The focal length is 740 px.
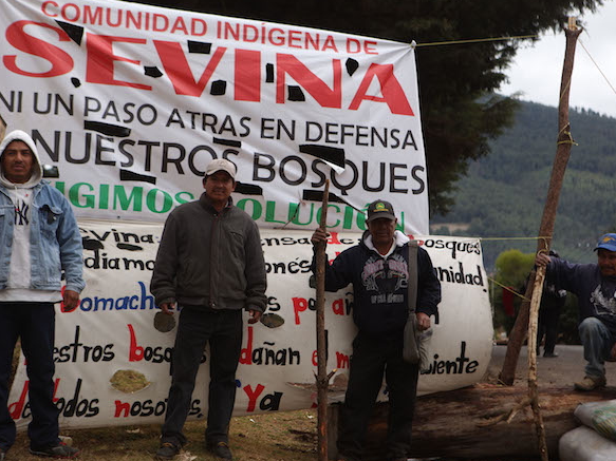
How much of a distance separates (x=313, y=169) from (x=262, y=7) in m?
4.86

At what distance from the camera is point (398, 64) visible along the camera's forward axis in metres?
6.47

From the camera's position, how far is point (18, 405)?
16.7 feet

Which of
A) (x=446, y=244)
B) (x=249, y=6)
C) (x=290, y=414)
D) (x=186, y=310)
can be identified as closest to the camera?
(x=186, y=310)

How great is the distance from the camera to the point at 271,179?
236 inches

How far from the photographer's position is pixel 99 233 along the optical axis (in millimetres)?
5525

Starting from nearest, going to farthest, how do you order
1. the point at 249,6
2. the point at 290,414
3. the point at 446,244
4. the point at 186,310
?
the point at 186,310 → the point at 446,244 → the point at 290,414 → the point at 249,6

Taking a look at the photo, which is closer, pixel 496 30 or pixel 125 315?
pixel 125 315

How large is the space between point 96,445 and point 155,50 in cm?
306

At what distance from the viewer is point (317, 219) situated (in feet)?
19.8

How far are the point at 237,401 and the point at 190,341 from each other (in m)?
0.72

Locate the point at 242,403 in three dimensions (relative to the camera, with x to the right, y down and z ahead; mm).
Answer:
(-481, 1273, 5467)

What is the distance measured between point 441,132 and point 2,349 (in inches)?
346

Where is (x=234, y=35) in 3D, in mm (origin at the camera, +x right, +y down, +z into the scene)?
(-610, -1613, 6147)

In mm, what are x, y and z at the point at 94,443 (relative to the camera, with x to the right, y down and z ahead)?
(-1572, 1572, 5483)

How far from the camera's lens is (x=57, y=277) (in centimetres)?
461

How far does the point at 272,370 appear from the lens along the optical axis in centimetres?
551

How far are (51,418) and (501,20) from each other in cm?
879

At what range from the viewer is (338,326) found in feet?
18.4

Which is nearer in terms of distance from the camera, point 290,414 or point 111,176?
point 111,176

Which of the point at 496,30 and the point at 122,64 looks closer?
the point at 122,64

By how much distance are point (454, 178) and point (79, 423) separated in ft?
41.8

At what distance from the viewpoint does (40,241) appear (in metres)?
4.58
